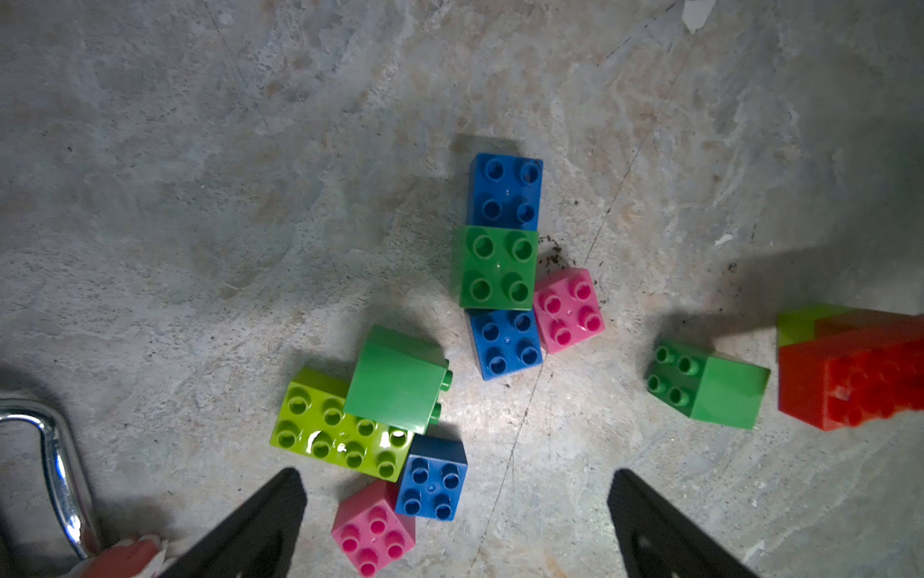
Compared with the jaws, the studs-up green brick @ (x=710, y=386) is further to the right in the image.
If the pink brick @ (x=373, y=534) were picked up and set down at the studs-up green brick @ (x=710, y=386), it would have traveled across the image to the right.
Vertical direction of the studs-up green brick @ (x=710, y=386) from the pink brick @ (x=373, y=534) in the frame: up
